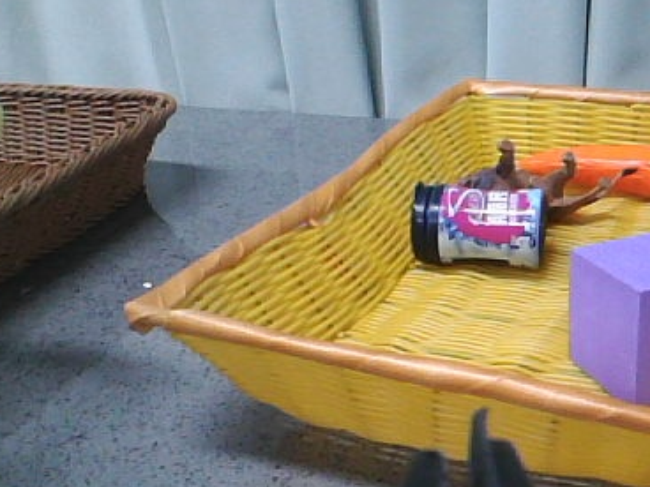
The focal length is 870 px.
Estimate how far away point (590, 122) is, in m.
0.63
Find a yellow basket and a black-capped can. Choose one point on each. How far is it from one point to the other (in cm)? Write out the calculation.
Yellow basket: at (361, 371), depth: about 32.7 cm
Black-capped can: at (460, 224), depth: about 50.8 cm
Offset in the image plane: about 7.7 cm
Depth offset = 50.8 - 32.7 = 18.1 cm
Distance = sqrt(offset in the image plane^2 + depth offset^2) = sqrt(7.7^2 + 18.1^2) = 19.7 cm
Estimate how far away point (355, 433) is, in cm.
37.7
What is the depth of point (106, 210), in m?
0.62
